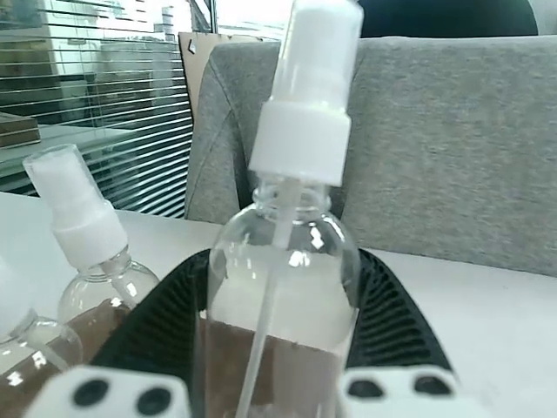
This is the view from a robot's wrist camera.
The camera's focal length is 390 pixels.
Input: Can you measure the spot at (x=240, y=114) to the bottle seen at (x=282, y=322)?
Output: That's roughly 318 millimeters.
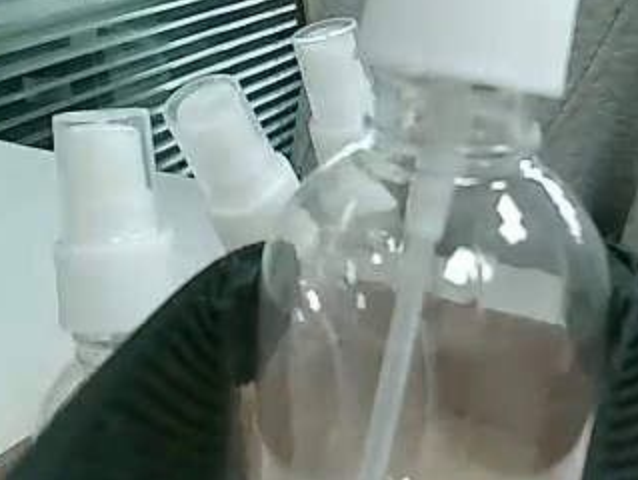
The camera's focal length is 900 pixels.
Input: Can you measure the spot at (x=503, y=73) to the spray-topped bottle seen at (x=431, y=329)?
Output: That's roughly 31 millimeters.
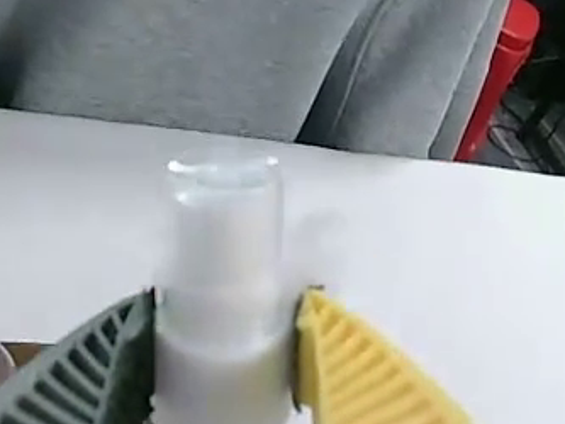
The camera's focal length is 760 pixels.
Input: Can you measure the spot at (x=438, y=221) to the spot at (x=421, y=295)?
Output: That's roughly 75 millimeters.
